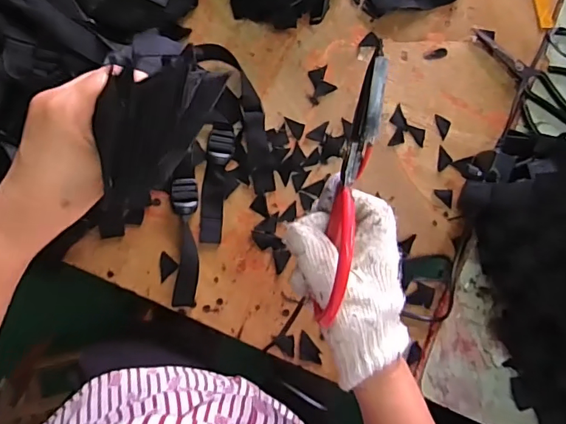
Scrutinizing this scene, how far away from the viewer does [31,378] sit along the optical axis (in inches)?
44.72

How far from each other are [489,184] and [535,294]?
0.122m

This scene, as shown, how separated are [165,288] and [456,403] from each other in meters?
0.358

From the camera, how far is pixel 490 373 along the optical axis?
58.7cm

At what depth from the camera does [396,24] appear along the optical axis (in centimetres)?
56.5

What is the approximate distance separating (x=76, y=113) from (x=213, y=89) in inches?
3.31

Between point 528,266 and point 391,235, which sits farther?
point 528,266

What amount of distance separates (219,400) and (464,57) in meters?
0.475

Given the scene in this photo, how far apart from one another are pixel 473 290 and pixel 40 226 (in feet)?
1.567

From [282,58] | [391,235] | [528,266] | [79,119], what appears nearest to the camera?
[79,119]

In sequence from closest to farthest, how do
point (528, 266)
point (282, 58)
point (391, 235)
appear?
point (391, 235), point (528, 266), point (282, 58)

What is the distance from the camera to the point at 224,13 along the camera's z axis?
1.806 feet

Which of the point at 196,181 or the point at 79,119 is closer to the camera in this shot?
the point at 79,119

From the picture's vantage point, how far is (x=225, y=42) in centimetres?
55.1

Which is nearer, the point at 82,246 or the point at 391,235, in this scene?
the point at 391,235

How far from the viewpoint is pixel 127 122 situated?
0.885 feet

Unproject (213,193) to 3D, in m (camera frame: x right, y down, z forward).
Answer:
(-0.080, -0.025, 0.553)

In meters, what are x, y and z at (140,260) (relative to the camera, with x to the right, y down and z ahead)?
(-0.162, 0.052, 0.556)

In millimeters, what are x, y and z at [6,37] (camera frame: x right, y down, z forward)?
(-275, -174, 454)

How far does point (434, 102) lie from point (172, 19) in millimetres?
333

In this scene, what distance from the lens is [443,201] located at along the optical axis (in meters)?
0.587

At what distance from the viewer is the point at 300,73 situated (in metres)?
0.563

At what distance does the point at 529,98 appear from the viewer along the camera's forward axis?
58.0 centimetres
